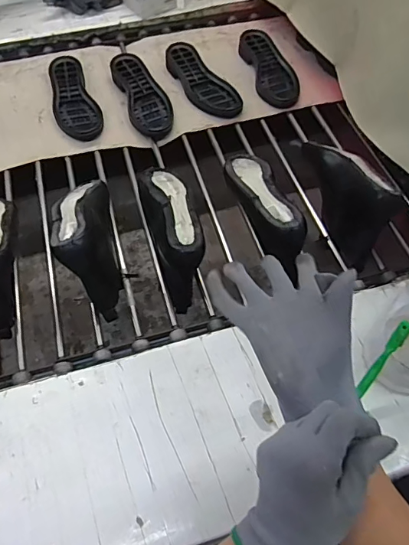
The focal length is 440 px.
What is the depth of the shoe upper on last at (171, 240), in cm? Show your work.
Edges: (145, 171), (186, 312)
True size: about 24.3 cm
Size in pixels = sqrt((186 - 145)^2 + (312 - 171)^2) = 147 px
Depth = focal length * true size / size in pixels = 440 * 24.3 / 147 = 72.7 cm
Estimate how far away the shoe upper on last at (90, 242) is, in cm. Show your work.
Edges: (84, 183), (108, 322)
True size: about 21.7 cm
Size in pixels = sqrt((108 - 84)^2 + (322 - 183)^2) = 141 px
Depth = focal length * true size / size in pixels = 440 * 21.7 / 141 = 67.7 cm
